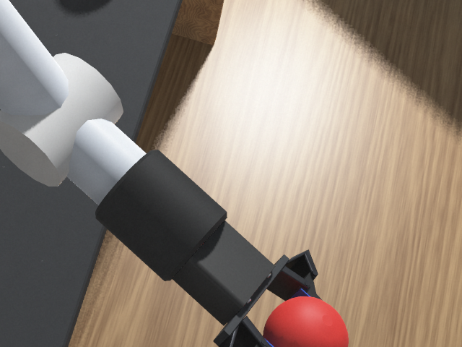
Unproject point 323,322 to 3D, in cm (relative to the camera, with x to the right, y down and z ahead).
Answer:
(6.7, 10.8, 71.5)

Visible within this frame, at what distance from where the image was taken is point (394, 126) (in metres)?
1.832

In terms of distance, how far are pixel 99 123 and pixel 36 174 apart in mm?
66

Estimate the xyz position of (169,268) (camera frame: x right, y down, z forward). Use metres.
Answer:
(-0.045, 0.069, 0.718)

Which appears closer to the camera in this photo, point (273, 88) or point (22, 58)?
point (22, 58)

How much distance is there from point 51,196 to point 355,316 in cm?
88.2

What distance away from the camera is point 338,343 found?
0.715 metres

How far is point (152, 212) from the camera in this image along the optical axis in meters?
0.711

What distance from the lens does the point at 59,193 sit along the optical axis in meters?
0.893

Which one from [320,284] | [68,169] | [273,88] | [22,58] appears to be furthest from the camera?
[273,88]

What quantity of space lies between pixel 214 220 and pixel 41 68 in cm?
16.5

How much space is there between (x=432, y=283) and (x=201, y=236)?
3.508ft

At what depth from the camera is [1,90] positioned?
0.694 m

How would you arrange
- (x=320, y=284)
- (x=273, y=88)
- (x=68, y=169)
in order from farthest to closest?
(x=273, y=88)
(x=320, y=284)
(x=68, y=169)

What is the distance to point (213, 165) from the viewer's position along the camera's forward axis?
5.734 feet

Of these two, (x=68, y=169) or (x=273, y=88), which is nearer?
(x=68, y=169)

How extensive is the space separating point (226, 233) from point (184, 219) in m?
0.047

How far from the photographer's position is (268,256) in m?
1.685

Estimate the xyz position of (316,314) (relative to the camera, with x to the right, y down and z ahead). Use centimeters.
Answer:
(6.2, 10.3, 71.7)

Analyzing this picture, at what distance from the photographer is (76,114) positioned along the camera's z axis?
2.367 ft

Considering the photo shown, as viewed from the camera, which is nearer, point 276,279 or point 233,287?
point 233,287

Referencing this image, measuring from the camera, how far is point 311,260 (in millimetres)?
781

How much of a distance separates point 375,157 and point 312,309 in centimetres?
110.5
